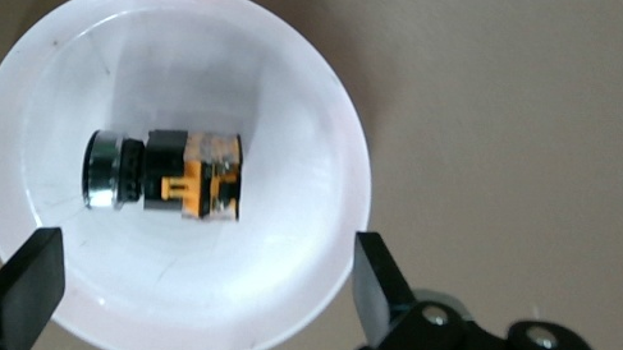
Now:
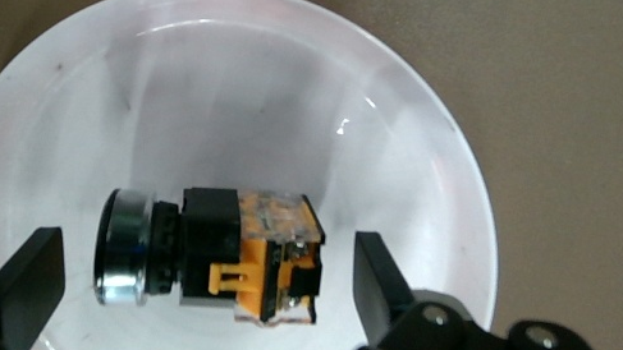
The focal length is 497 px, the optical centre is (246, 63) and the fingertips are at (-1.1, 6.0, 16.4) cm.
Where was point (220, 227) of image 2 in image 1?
[170, 154]
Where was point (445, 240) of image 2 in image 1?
[340, 163]
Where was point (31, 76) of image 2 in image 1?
[34, 50]
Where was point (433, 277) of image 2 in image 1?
[332, 192]
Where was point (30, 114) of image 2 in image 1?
[34, 78]
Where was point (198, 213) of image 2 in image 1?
[156, 146]
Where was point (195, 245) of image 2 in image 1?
[151, 167]
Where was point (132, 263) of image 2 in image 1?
[108, 181]
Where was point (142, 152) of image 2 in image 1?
[118, 104]
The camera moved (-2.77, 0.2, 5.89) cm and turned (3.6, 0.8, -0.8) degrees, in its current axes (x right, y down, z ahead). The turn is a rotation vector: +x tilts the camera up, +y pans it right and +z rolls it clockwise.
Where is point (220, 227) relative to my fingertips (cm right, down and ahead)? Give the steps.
In image 1: (170, 154)
Lens distortion: small
Corrected for the turn = (170, 154) rotated by (-3.6, -0.8, 0.8) degrees = (160, 186)
Parallax in x = 160 − 220 = -60 px
Pixels from centre = 160 − 246 = -86 px
Depth = (focal length × move right − pixels from centre × move ahead) ÷ parallax = (497 × (-2.77) − (-86) × 5.89) ÷ (-60) = (-1376.69 − (-506.54)) ÷ (-60) = -870.15 ÷ (-60) = 14.5 cm
Right of the camera = (x − centre x) × depth ÷ focal length = (220 − 246) × 14.5 ÷ 497 = -0.8 cm
Down from the camera = (y − centre y) × depth ÷ focal length = (227 − 63) × 14.5 ÷ 497 = 4.8 cm
From the fingertips = (right, down, depth) − fingertips = (-0.8, 4.8, 14.5) − (-1.1, 6.0, 16.4) = (0.3, -1.2, -1.9) cm
If I closed now, would that point be between the fingertips? maybe
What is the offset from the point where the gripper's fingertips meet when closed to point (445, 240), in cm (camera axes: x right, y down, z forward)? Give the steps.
In image 1: (340, 163)
Lens distortion: small
Corrected for the turn = (340, 163) rotated by (-3.6, -0.8, 0.8) degrees = (333, 197)
Parallax in x = 333 − 445 = -112 px
Pixels from centre = 333 − 246 = 87 px
Depth = (focal length × move right − pixels from centre × move ahead) ÷ parallax = (497 × (-2.77) − 87 × 5.89) ÷ (-112) = (-1376.69 − 512.43) ÷ (-112) = -1889.12 ÷ (-112) = 16.9 cm
Right of the camera ≈ 6.9 cm
Down from the camera ≈ 6.1 cm
From the fingertips = (right, down, depth) − fingertips = (6.9, 6.1, 16.9) − (-1.1, 6.0, 16.4) = (8.0, 0.1, 0.5) cm
If I closed now, would that point be between the fingertips? no
